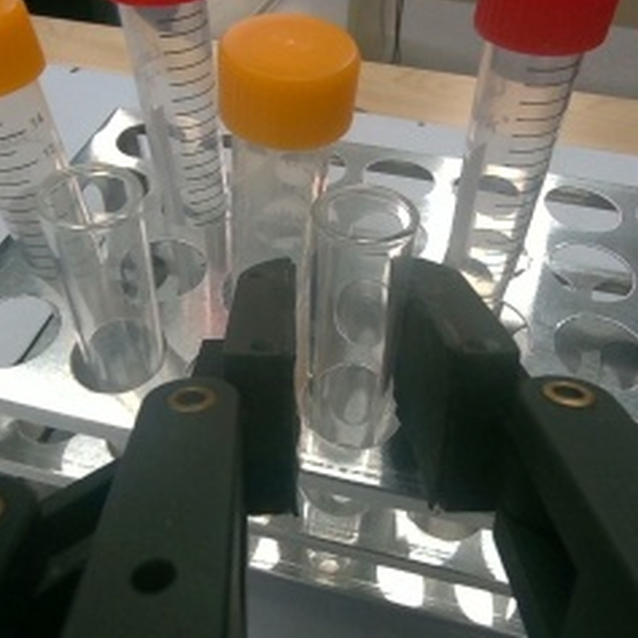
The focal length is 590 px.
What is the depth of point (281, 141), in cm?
8.5
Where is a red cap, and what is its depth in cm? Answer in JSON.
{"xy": [531, 22], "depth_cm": 8.9}
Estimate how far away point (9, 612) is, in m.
0.051
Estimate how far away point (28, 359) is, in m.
0.115
